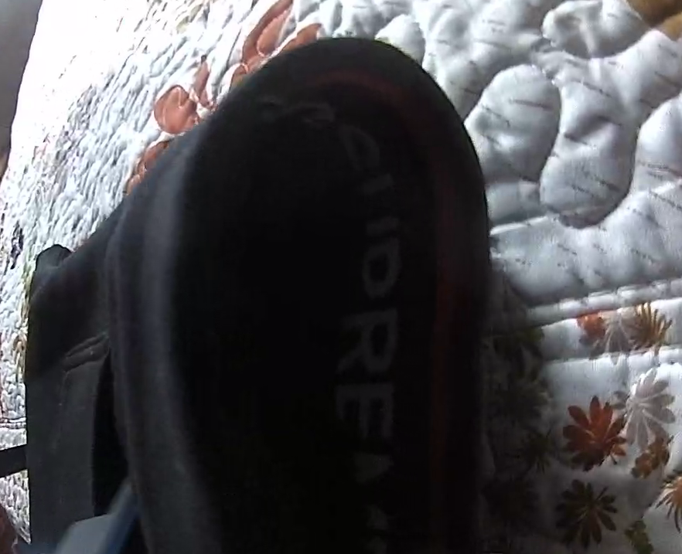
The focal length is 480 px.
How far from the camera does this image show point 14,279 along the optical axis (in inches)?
21.69

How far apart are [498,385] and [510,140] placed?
52 mm

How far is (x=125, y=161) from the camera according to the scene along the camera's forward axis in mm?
260

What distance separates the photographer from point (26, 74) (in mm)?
1092

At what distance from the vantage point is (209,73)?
0.20m

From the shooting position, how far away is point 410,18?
11.5 centimetres

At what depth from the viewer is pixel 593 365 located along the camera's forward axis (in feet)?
0.27

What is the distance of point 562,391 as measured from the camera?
0.282 feet

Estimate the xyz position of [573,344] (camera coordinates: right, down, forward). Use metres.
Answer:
(0.047, 0.012, 0.086)

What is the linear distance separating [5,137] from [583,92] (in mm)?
3286

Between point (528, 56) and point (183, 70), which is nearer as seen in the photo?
point (528, 56)

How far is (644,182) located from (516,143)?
2.9 centimetres

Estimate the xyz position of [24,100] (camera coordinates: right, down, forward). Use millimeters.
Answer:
(-810, -515, 1006)

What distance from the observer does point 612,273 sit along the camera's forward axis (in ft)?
0.27

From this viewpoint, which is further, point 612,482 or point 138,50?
point 138,50

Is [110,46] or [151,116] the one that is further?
[110,46]

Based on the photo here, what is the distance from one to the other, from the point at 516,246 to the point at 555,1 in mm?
59
